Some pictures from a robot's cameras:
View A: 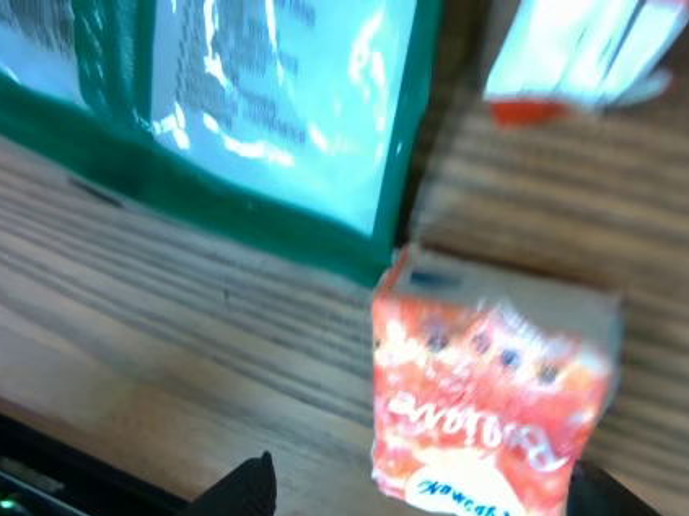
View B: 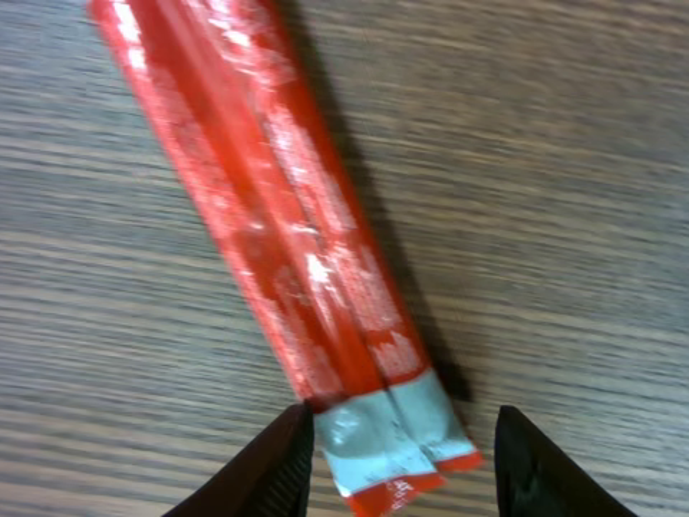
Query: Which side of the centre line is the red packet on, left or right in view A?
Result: right
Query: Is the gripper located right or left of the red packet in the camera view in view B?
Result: right
